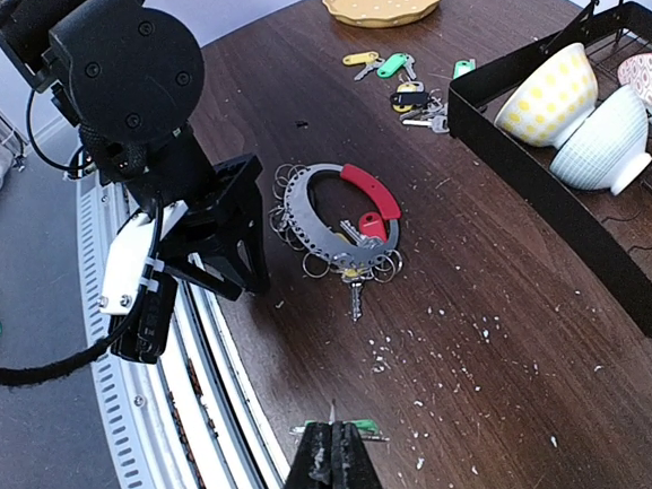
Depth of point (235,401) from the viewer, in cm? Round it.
30 centimetres
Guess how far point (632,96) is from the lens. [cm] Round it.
22 centimetres
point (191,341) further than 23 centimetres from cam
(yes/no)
yes
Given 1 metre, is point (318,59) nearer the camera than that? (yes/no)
yes
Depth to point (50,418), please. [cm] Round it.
31 centimetres
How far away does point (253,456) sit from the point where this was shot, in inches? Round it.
11 inches
